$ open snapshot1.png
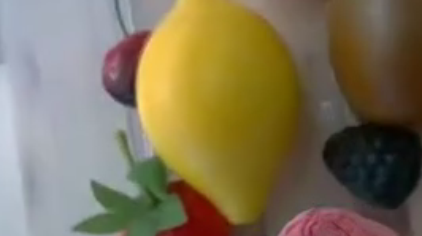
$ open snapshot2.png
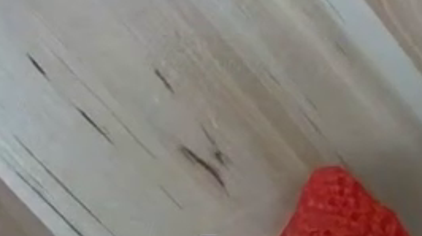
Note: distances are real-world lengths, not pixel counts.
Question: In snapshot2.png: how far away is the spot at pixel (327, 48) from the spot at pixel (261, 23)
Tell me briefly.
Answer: Straight line: 16 millimeters.

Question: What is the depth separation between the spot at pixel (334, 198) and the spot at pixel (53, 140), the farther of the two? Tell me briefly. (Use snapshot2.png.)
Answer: The gap is 23 millimeters.

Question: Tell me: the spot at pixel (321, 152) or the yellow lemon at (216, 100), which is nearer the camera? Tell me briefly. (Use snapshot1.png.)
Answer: The yellow lemon at (216, 100) is closer.

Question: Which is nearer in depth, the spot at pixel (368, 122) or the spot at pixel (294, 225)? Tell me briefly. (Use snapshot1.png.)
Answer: Looks like the spot at pixel (294, 225).

